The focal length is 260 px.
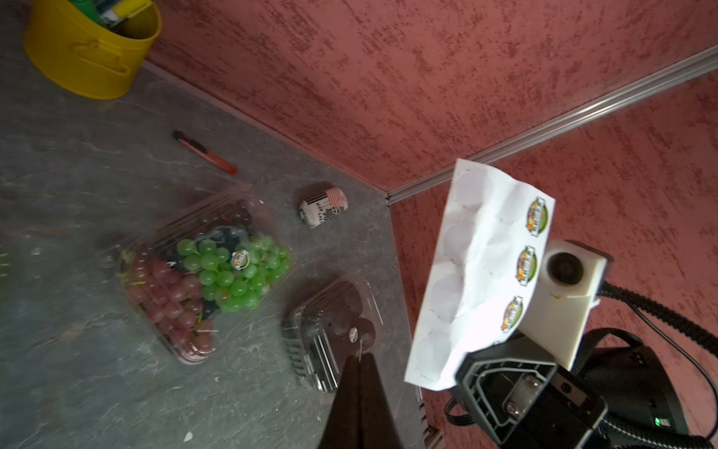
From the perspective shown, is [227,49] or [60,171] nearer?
[60,171]

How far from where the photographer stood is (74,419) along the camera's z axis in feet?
0.82

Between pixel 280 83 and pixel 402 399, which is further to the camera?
pixel 402 399

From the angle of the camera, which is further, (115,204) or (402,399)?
(402,399)

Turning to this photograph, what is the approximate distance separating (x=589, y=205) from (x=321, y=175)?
2.276 ft

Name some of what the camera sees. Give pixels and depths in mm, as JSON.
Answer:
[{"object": "sticker sheet", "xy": [481, 271], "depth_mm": 139}, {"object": "bench", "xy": [73, 371], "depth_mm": 256}, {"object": "mixed-grape punnet", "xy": [201, 279], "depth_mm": 312}, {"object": "black-tray punnet", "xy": [333, 331], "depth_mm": 430}]

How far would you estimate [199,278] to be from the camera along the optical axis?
31.3 cm

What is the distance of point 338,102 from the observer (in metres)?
0.54

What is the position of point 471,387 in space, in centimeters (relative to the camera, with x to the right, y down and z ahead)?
(6.3, 8.6, 14.6)

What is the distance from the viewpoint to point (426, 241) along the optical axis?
2.982ft

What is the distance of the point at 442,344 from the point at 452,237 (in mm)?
52

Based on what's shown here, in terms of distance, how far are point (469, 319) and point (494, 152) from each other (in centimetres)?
80.0

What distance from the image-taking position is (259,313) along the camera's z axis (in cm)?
42.8

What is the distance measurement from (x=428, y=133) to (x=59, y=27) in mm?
643

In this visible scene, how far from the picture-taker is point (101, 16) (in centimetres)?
27.9

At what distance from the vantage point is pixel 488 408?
0.519 feet

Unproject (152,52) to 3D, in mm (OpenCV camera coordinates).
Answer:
(-320, -251, 400)

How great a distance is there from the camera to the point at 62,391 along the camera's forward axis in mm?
248
